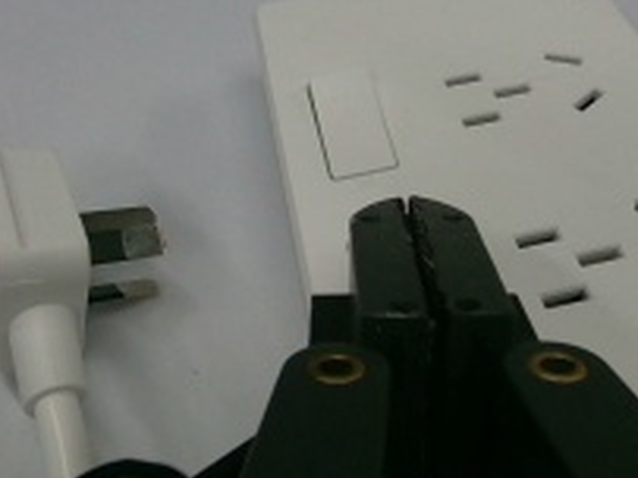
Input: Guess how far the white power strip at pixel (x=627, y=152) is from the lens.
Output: It's 5.1 inches away.
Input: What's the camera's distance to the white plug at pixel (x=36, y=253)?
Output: The depth is 4.7 inches.
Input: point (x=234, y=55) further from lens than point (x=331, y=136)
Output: yes
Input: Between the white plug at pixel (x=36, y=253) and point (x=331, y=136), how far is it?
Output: Close to 2.3 inches.
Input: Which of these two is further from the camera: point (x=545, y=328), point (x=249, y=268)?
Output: Point (x=249, y=268) is the farther one.
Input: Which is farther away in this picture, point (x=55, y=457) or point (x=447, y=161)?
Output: Point (x=447, y=161) is further away.
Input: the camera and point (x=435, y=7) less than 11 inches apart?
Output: yes
